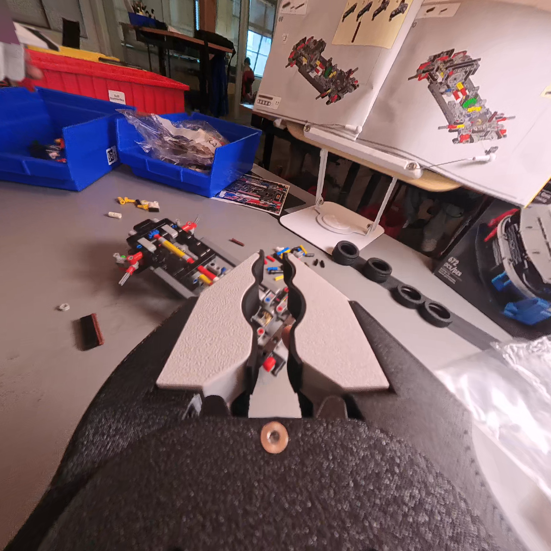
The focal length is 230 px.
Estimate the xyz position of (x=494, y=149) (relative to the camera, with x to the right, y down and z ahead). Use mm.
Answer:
(283, -163, 299)

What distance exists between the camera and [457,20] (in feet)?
0.992

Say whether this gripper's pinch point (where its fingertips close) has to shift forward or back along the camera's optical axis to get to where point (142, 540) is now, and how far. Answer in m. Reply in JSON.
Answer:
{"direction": "back", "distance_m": 0.115}

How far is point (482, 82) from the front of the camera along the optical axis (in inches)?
11.63

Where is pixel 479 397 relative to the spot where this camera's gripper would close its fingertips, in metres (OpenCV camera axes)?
(0.217, 0.144, 0.093)

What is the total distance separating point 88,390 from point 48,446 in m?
0.039

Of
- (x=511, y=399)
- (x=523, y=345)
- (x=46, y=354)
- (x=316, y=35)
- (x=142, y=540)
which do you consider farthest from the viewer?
(x=316, y=35)

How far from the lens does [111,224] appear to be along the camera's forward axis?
36.3cm

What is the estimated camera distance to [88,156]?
16.38 inches

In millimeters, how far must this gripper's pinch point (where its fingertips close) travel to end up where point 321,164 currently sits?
391

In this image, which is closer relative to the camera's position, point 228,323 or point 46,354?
point 228,323

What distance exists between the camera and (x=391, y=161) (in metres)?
0.340

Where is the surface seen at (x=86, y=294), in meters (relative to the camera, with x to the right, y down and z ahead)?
(-0.212, 0.022, 0.260)

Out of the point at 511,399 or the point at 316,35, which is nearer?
the point at 511,399

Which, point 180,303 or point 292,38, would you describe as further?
point 292,38

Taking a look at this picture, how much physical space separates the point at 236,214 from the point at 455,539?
47.5 centimetres

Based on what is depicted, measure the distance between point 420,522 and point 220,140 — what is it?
66.8 centimetres

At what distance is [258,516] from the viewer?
40 millimetres

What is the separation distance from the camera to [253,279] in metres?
0.106

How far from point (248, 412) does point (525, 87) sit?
483mm

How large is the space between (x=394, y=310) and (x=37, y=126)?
831mm

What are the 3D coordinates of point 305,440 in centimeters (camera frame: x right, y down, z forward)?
(0.6, 3.5, 4.9)

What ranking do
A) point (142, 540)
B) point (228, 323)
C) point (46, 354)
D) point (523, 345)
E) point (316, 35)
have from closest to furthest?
point (142, 540) < point (228, 323) < point (46, 354) < point (523, 345) < point (316, 35)

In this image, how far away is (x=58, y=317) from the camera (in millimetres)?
234

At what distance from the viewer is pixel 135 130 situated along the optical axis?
490 millimetres

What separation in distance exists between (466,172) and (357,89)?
205 mm

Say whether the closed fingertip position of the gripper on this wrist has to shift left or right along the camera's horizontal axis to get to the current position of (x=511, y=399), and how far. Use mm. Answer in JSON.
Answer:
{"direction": "right", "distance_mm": 250}
